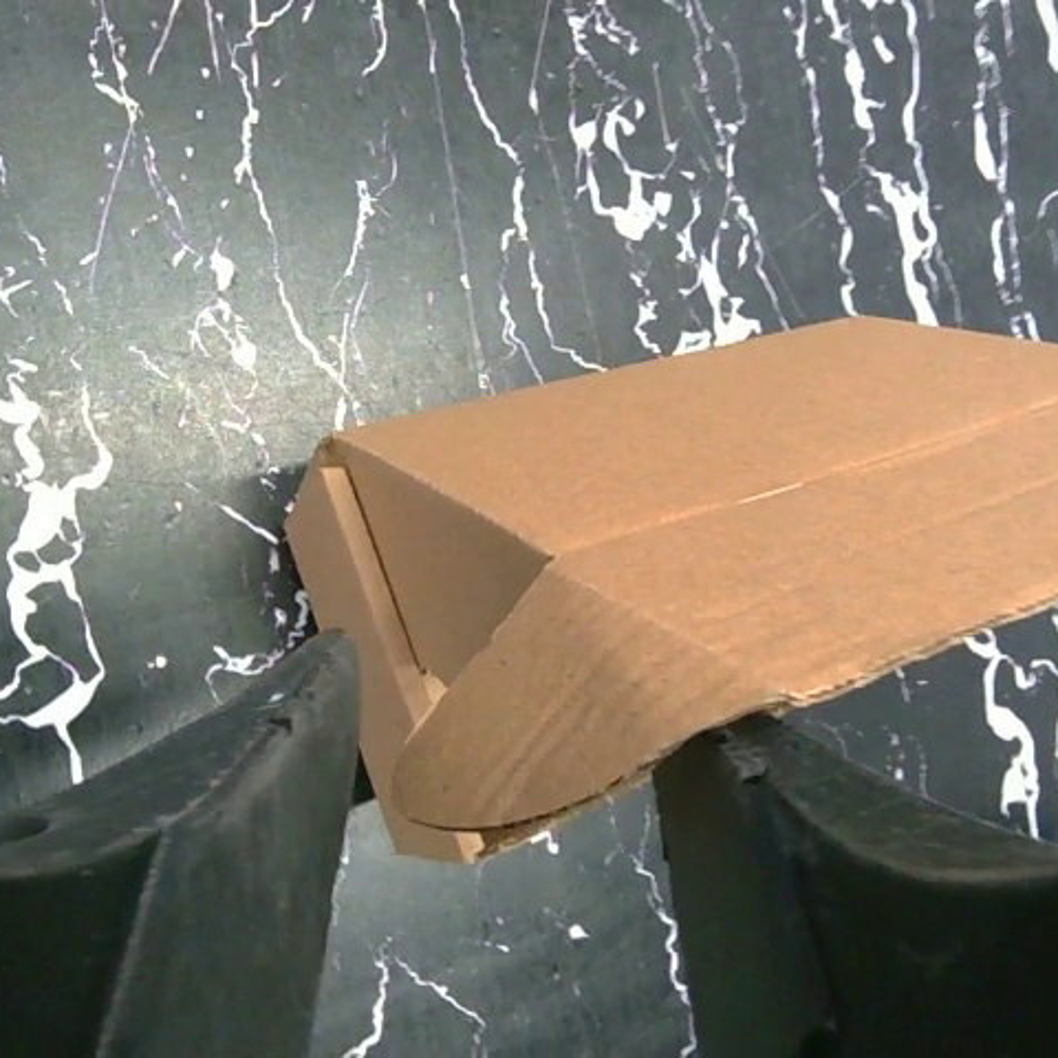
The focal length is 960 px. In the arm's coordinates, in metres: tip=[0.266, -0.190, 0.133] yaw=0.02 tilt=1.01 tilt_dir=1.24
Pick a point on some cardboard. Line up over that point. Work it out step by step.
Cardboard: at (624, 556)
Spot straight below the gripper: (499, 651)
Gap right in the image ≈ 0.012 m
Gap up in the image ≈ 0.015 m
Image right, in the arm's axes = (cos(yaw), sin(yaw)) = (cos(0.02), sin(0.02)) = (1.000, 0.020)
Image up, in the arm's axes = (-sin(yaw), cos(yaw)) = (-0.020, 1.000)
Move = gap right × image right + gap up × image up = 0.012 × (1.000, 0.020) + 0.015 × (-0.020, 1.000) = (0.012, 0.015) m
Target = tip + move = (0.266, -0.190) + (0.012, 0.015) = (0.278, -0.175) m
Distance to move = √(0.012² + 0.015²) = 0.019 m
Lined up before moving (within 0.02 m)? 0.019 < 0.02, so yes
